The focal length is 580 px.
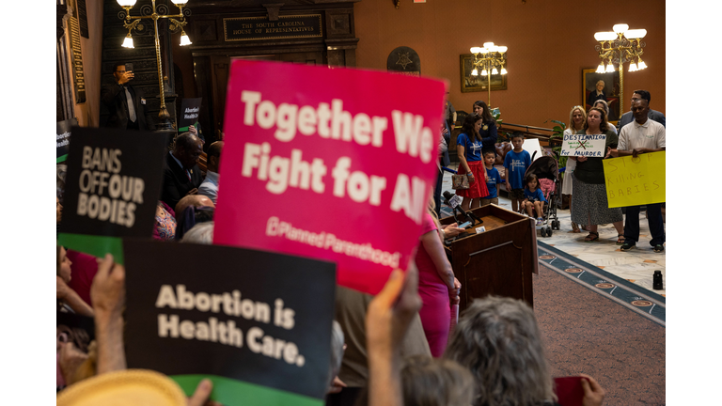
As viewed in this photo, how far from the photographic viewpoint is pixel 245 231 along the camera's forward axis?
132cm

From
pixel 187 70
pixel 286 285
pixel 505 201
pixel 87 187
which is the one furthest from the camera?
pixel 187 70

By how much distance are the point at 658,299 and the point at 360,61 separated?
12.2 metres

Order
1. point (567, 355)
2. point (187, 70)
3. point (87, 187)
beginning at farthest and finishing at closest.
point (187, 70), point (567, 355), point (87, 187)

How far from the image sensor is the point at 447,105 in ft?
46.9

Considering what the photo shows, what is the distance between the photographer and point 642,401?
11.1ft

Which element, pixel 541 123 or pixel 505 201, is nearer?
pixel 505 201

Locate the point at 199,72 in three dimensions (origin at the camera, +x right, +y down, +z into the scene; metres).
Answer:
(-4.07, -3.29, 14.63)

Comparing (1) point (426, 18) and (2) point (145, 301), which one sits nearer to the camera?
(2) point (145, 301)

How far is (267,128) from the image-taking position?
1307 millimetres

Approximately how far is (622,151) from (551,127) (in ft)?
37.0

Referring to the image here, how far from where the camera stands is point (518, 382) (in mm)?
1568

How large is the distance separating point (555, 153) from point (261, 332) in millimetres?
9091

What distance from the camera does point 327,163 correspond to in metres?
1.26

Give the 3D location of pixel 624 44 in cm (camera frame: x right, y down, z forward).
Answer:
(493, -296, 1084)

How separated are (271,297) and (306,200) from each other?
224mm

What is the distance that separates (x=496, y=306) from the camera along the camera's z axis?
171 cm

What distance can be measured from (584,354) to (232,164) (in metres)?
3.50

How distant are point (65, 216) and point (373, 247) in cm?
94

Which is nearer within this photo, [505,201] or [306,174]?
[306,174]

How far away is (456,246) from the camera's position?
3627 mm

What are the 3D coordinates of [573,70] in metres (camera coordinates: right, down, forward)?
(6.23, -3.89, 16.94)

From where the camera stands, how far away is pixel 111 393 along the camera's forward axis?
1.03m
